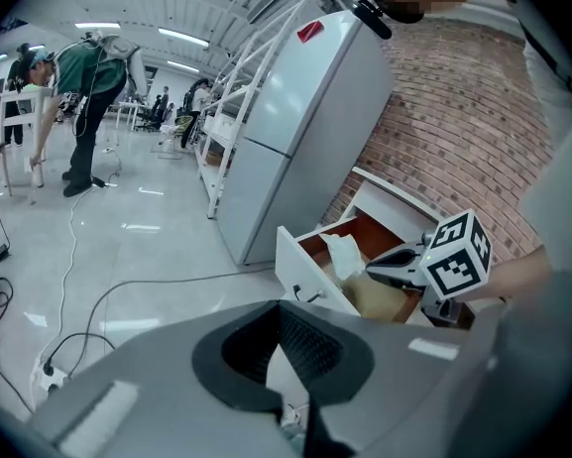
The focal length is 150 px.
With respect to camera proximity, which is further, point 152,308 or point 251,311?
point 152,308

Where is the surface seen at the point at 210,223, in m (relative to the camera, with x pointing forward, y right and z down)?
(1.105, -0.598, -0.043)

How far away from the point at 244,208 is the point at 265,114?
523mm

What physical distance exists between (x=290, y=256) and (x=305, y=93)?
63.8 centimetres

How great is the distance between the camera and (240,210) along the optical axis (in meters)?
0.823

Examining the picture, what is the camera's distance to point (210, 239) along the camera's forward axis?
963 millimetres

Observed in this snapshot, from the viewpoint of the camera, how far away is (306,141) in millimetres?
586

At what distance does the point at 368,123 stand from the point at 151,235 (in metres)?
1.490

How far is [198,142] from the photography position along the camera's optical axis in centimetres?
236.6

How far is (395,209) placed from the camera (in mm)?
330

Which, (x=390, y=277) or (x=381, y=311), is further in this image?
(x=381, y=311)

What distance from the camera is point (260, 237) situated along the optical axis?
810 millimetres

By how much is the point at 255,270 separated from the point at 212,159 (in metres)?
1.746

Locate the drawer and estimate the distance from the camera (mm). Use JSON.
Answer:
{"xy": [304, 271], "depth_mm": 255}

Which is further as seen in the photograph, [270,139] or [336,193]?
[336,193]

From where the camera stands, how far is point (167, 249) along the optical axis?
0.724 m

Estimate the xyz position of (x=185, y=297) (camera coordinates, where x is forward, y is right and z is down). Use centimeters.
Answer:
(57.4, -46.0, 32.1)

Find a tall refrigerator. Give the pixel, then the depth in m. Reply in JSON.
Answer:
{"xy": [290, 146], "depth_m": 0.562}

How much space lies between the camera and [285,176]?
0.645m
